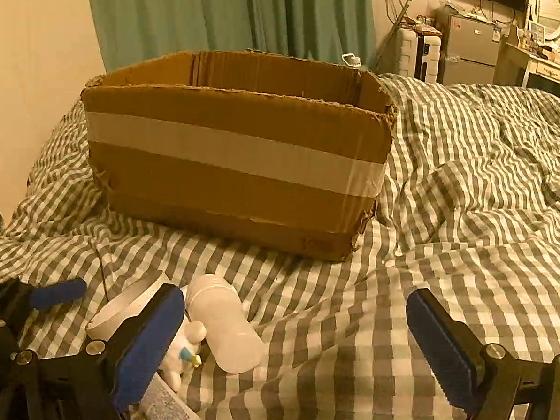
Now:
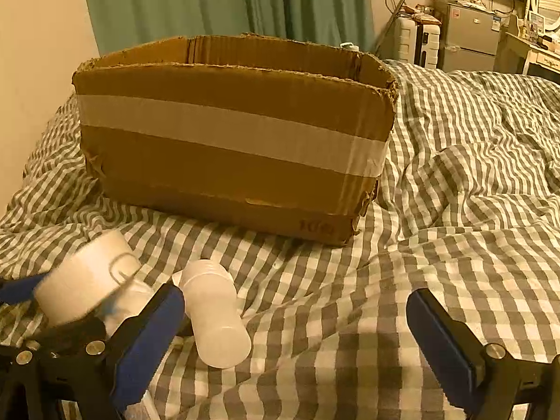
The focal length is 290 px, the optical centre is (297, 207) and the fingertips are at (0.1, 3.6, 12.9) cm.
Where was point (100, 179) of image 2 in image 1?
[106, 192]
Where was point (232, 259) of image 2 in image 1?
[236, 273]
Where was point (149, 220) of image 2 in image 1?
[155, 234]
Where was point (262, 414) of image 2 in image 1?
[265, 419]
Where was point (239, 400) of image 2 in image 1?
[244, 406]
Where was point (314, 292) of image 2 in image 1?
[314, 305]
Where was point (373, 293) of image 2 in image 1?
[370, 308]
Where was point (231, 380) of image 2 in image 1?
[235, 387]
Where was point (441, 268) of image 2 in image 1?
[435, 284]
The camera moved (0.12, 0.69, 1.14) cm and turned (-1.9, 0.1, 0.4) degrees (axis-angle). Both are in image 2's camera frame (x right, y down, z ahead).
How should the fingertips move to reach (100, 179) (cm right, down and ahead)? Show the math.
Match in image 1: (106, 192)
Lens distortion: too large to triangulate
Depth ≈ 24.1 cm
Right of the camera ≈ -19.7 cm
Down from the camera ≈ -2.9 cm
Offset = (right, down, depth) - fingertips = (-19.7, -2.9, 24.1) - (0.1, 3.6, 12.9) = (-19.8, -6.5, 11.2) cm
Is that point where the fingertips would close? no
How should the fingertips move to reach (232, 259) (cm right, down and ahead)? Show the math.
Match in image 1: (236, 273)
Lens distortion: small
Corrected for the turn = (236, 273) rotated by (1.9, -0.1, -0.4) degrees = (236, 263)
Parallax in x = 236 - 232 = 4 px, too small to triangulate
Depth ≈ 24.6 cm
Right of the camera = (x - centre x) × depth / focal length = (232 - 297) × 24.6 / 290 = -5.5 cm
Down from the camera = (y - centre y) × depth / focal length = (259 - 207) × 24.6 / 290 = 4.4 cm
Offset = (right, down, depth) - fingertips = (-5.5, 4.4, 24.6) - (0.1, 3.6, 12.9) = (-5.6, 0.8, 11.7) cm
Is that point where the fingertips would close? no
